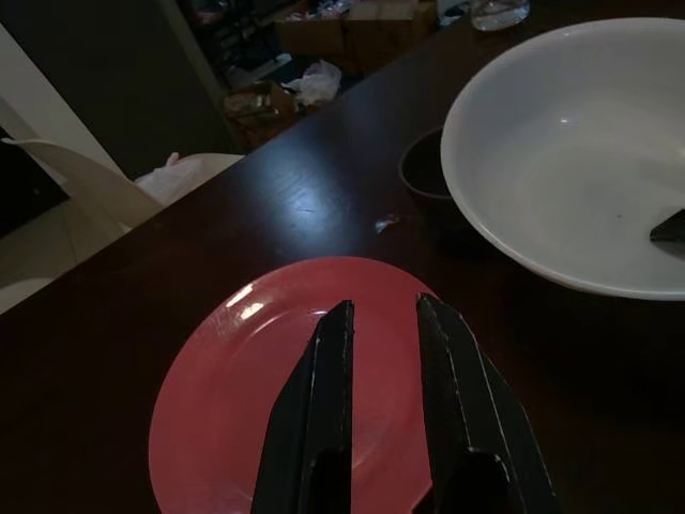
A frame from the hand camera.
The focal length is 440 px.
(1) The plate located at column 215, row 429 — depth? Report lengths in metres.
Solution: 0.286 m.
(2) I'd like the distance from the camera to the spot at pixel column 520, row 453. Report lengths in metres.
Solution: 0.065 m.
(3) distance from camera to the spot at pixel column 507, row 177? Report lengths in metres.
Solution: 0.247 m.
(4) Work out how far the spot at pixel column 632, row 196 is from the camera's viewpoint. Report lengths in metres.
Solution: 0.232 m.
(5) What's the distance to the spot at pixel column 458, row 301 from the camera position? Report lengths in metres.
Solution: 0.299 m.
